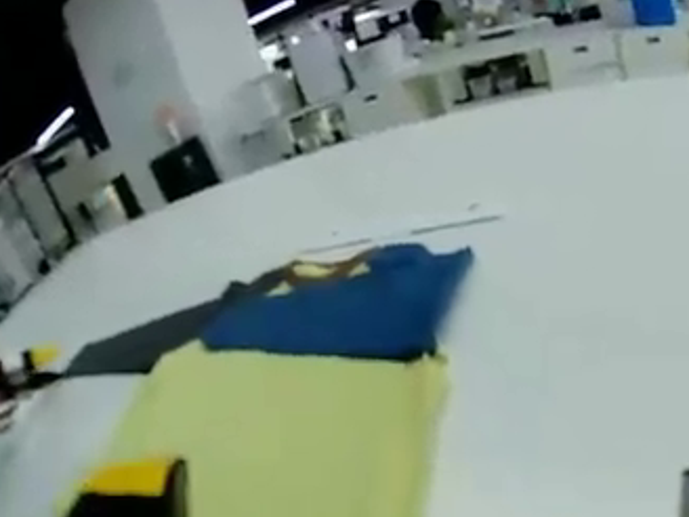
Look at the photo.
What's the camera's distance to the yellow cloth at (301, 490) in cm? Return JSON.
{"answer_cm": 26.8}
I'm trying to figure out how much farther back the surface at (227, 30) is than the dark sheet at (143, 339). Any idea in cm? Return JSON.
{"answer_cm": 240.4}
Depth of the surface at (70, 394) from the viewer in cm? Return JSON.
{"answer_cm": 54.9}
